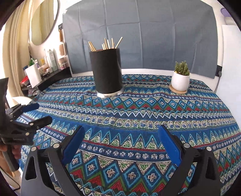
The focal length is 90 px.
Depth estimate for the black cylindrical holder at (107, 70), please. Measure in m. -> 0.283 metres.
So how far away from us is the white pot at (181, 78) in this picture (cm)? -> 27.8 centimetres.
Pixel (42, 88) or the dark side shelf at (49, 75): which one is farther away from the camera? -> The dark side shelf at (49, 75).
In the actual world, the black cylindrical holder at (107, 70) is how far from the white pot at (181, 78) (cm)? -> 26.2 centimetres.
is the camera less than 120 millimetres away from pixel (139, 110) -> Nope.
